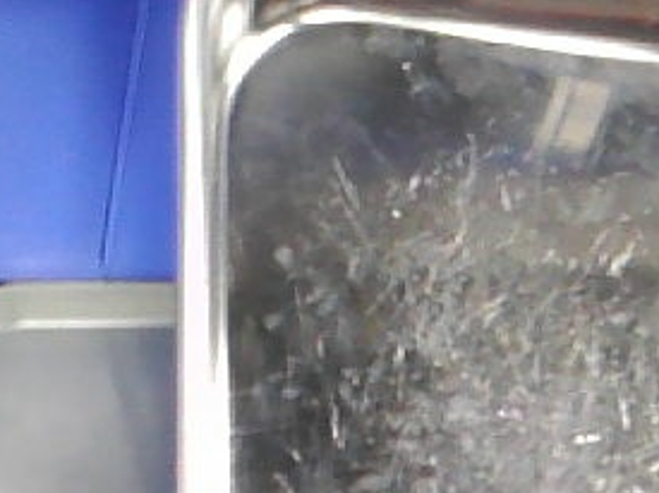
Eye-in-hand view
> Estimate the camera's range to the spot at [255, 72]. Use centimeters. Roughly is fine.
Roughly 19 centimeters.
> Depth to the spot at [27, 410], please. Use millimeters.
Roughly 506 millimeters.
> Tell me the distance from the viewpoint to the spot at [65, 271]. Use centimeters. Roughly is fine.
Roughly 47 centimeters.
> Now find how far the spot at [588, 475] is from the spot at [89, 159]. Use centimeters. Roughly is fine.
Roughly 28 centimeters.
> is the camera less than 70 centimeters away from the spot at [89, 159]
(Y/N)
Y.
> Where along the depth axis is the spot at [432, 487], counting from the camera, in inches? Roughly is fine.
Roughly 7 inches.
